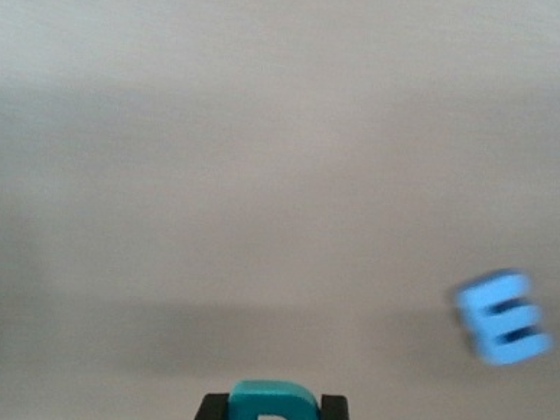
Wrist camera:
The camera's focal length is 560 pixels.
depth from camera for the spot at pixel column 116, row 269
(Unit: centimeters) 23.5 cm
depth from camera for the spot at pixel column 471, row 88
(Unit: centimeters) 20.2 cm
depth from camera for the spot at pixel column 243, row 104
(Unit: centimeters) 21.2 cm
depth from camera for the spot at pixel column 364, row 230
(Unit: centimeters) 21.9 cm
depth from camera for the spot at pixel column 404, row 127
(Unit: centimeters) 20.8 cm
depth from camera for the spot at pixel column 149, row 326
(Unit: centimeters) 24.0 cm
